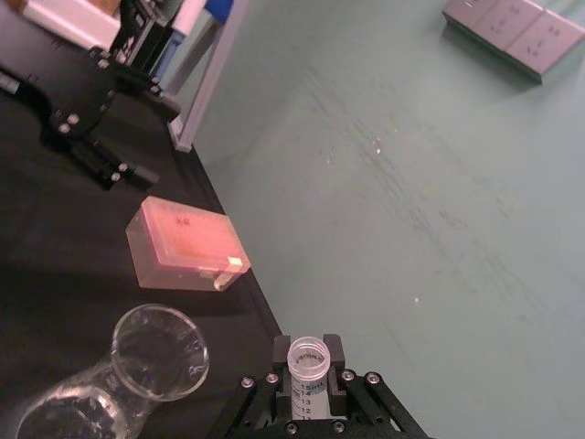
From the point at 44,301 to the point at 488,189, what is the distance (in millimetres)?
693

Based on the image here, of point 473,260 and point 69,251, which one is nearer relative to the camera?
point 69,251

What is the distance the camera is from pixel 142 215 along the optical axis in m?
0.386

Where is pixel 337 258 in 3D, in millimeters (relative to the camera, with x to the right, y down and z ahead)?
(109, 90, 845)

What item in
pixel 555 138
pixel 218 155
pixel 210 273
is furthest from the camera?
pixel 218 155

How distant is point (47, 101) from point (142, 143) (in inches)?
12.74

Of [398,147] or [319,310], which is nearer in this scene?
[398,147]

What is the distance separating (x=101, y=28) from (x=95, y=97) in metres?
1.440

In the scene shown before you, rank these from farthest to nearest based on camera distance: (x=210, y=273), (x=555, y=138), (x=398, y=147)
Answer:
(x=398, y=147), (x=555, y=138), (x=210, y=273)

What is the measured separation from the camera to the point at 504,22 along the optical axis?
0.670 meters

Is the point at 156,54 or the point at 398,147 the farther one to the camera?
the point at 156,54

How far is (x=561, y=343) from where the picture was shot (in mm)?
561

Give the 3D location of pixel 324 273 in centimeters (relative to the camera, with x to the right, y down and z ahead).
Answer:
(8.1, 12.6, 86.2)

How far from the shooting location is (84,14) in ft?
4.377

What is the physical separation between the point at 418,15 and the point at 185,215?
2.424ft

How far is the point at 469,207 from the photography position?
683mm

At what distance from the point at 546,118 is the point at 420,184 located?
9.51 inches

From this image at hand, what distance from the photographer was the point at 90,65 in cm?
26.3

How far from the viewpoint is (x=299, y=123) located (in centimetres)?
98.0

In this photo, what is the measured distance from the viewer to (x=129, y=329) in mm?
159

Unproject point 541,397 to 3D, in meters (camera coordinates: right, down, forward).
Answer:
(0.398, 0.282, 0.567)

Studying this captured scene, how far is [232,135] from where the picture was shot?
1.150 meters

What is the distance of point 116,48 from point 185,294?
150.7cm
